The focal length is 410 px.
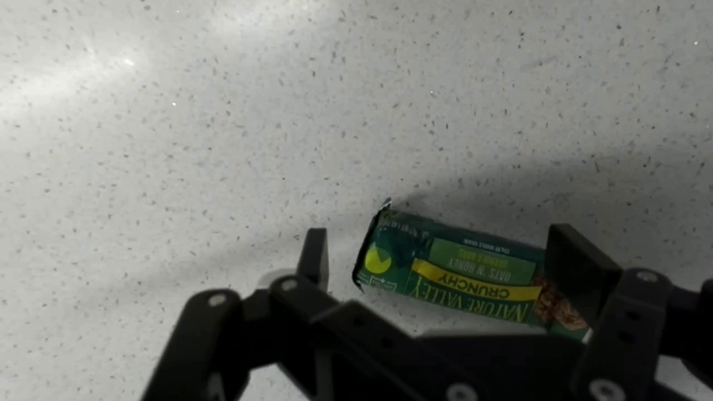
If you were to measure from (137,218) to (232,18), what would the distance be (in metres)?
0.123

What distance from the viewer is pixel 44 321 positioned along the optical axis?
0.251 metres

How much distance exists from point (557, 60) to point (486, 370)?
0.171 metres

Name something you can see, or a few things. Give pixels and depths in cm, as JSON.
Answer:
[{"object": "green packet", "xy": [463, 272], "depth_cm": 20.3}]

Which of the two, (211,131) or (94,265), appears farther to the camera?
(94,265)

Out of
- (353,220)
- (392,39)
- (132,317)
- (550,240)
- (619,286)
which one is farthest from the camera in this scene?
(132,317)

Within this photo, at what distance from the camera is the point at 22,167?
9.05 inches

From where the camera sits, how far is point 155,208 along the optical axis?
0.230 m

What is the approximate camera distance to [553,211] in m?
0.217

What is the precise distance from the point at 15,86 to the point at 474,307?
0.271 m

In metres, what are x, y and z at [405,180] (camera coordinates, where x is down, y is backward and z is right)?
(-0.008, -0.218, 0.024)

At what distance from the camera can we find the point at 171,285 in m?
0.241

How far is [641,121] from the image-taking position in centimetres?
20.5

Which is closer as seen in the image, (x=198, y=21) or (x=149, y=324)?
(x=198, y=21)

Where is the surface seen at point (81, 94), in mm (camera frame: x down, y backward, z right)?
(-54, -219, -150)

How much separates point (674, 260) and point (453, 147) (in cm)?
13.5

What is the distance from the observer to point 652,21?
195 mm

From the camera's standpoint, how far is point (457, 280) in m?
0.204
